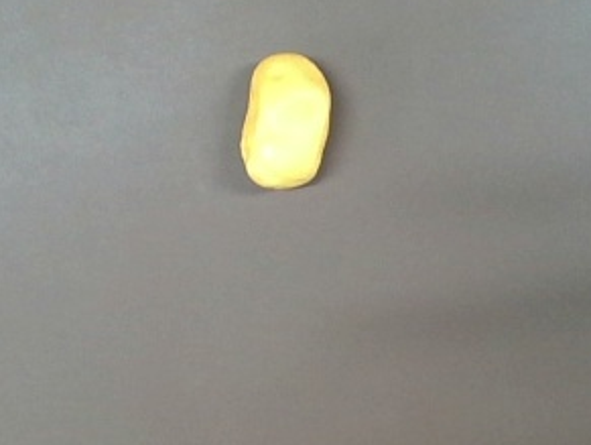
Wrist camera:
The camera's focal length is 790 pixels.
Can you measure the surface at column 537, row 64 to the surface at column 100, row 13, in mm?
317 millimetres

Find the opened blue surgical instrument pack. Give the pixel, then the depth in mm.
no opened blue surgical instrument pack in this image

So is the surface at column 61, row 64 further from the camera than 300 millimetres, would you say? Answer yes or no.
yes

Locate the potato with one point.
column 287, row 122

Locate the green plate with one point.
not in this picture

